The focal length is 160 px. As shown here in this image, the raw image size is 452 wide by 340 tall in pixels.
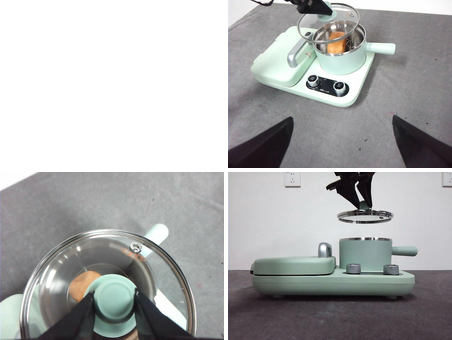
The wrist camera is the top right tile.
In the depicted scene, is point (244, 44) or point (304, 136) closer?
point (304, 136)

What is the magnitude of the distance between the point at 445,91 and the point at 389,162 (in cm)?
26.2

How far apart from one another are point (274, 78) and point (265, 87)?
0.124 m

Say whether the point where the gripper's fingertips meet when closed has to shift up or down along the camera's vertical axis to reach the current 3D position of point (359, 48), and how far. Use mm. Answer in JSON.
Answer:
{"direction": "up", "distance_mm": 123}

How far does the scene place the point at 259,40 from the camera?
748 millimetres

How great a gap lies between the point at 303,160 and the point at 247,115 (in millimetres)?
244

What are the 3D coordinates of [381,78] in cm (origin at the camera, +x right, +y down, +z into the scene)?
(12.8, -1.7, 51.7)

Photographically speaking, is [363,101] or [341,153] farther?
[363,101]

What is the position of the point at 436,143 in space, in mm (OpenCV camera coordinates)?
(48, 31, 81)

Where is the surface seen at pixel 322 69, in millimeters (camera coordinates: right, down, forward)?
(-64, -45, 501)

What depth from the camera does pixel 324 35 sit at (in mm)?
477

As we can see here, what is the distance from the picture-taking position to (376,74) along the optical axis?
0.532 m

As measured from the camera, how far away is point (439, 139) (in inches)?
15.02

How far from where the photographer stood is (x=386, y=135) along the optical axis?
1.325 feet

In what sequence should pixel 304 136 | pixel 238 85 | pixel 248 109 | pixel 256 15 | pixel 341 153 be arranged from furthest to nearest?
pixel 256 15, pixel 238 85, pixel 248 109, pixel 304 136, pixel 341 153

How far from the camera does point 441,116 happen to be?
0.414 m

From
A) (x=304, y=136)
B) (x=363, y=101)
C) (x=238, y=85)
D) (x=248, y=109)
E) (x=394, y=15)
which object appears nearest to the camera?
(x=304, y=136)

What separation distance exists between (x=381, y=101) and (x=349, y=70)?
13.1 cm

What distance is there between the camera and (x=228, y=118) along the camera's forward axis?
0.501m

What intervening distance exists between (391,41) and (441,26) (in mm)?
215

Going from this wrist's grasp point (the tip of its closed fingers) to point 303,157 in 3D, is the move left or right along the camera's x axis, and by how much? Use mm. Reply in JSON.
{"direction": "left", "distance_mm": 99}

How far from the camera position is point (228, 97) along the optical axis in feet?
1.823

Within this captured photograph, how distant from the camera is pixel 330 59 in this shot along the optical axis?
16.98 inches

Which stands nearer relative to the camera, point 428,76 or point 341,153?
point 341,153

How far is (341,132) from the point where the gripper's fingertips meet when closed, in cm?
31.7

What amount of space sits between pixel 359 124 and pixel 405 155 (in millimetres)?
334

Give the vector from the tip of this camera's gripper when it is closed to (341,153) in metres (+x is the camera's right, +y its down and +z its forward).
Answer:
(-0.003, 0.143, 0.268)
